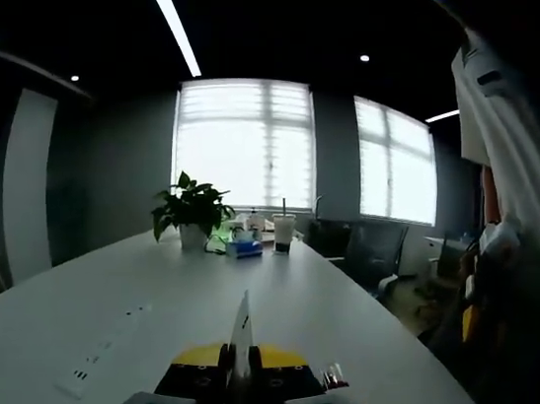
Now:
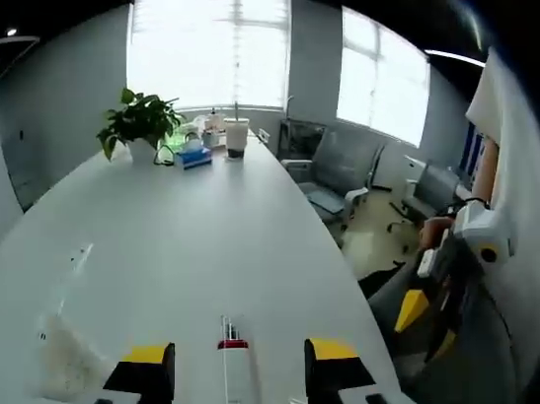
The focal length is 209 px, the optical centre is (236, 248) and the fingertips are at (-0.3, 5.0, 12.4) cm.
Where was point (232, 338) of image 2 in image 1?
[331, 381]
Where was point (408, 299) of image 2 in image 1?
[465, 316]
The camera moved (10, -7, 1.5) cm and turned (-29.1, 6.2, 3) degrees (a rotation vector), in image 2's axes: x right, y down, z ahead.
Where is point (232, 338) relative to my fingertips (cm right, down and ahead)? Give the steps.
Match in image 1: (331, 381)
Lens distortion: too large to triangulate
Estimated depth ≈ 23.6 cm
Right of the camera ≈ -0.5 cm
Down from the camera ≈ 10.9 cm
Offset = (right, down, depth) - fingertips = (-0.5, 10.9, 23.6) - (-0.3, 5.0, 12.4) = (-0.2, 5.9, 11.2) cm
Is that point where the fingertips would close? no
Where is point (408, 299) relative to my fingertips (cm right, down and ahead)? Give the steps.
Match in image 1: (465, 316)
Lens distortion: too large to triangulate
Estimated depth ≈ 16.3 cm
Right of the camera ≈ 18.4 cm
Down from the camera ≈ 5.5 cm
Offset = (right, down, depth) - fingertips = (18.4, 5.5, 16.3) - (-0.3, 5.0, 12.4) = (18.7, 0.5, 3.9) cm
Is that point where the fingertips would close? no
